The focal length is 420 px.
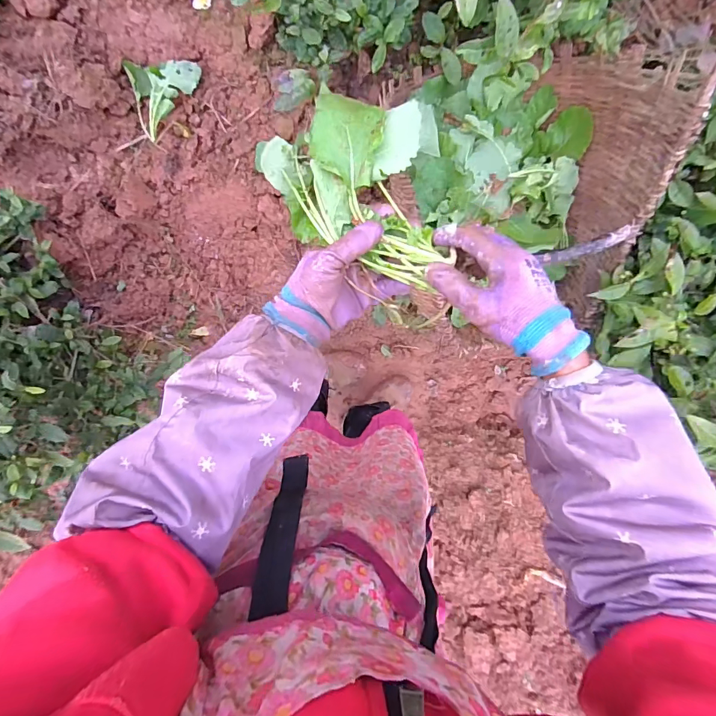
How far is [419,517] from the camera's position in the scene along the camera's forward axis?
0.508 m

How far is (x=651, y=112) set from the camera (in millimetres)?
586

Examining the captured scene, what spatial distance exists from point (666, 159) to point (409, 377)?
770 mm

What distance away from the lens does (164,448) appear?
1.014 ft

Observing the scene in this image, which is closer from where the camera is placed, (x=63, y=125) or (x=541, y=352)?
(x=541, y=352)

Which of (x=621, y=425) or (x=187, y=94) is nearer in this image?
(x=621, y=425)

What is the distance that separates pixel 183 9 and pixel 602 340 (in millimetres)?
1000

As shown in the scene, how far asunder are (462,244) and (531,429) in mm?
167

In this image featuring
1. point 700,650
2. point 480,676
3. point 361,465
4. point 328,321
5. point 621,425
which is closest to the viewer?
point 700,650

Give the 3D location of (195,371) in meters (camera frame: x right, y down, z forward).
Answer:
(-0.139, 0.010, 0.352)

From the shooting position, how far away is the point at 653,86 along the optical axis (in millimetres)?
573

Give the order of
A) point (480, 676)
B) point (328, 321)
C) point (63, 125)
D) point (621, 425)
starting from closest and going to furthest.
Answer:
point (621, 425) → point (328, 321) → point (63, 125) → point (480, 676)

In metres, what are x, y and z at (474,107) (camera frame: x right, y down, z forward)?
(0.202, -0.439, 0.711)

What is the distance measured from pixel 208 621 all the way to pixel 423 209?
614 mm

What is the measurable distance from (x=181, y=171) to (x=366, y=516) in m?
0.789

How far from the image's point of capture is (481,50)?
1.777 ft

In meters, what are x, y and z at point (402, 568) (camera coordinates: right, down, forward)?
(0.042, 0.203, 0.425)

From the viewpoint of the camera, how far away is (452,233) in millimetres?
380

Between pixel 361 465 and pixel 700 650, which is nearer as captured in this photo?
pixel 700 650

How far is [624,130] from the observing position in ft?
2.102

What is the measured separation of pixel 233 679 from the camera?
0.696ft

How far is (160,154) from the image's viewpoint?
830mm

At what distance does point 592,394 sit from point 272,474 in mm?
410
